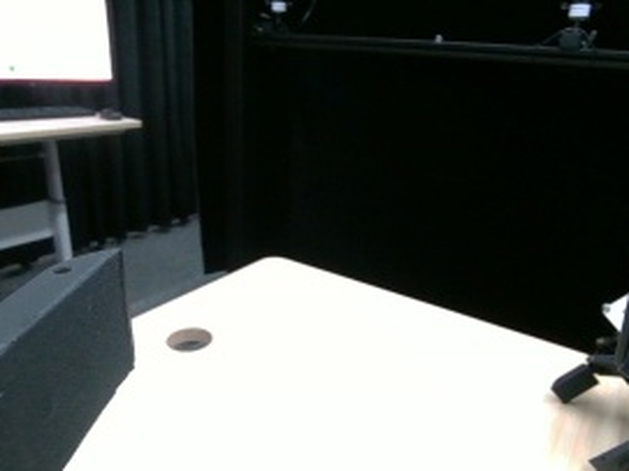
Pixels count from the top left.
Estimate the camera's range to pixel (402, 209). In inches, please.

61.5 in from the camera.

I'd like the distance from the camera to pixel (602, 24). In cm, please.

113.6 cm from the camera.

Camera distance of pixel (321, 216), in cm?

Pixel (321, 216) sits about 178.5 cm away.

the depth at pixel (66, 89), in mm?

It's about 2126 mm away.

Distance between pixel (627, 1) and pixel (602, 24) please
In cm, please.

Looks like 6.5 cm.

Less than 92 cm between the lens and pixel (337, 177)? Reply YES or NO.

NO.

